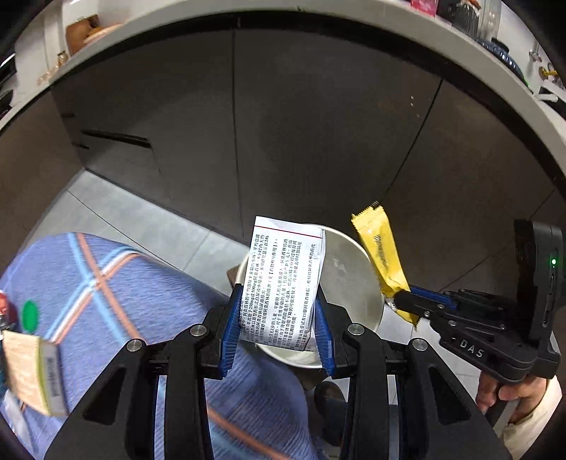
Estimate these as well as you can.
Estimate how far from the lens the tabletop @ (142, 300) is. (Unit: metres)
Its depth is about 0.140 metres.

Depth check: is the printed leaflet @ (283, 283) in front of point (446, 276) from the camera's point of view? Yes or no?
Yes

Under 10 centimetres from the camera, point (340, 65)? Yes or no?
No

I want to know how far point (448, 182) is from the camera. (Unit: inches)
Roughly 11.5 inches from the viewpoint.

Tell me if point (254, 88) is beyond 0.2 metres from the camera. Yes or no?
Yes

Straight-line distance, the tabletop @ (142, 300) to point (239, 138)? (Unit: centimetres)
Estimated: 39.1 centimetres.

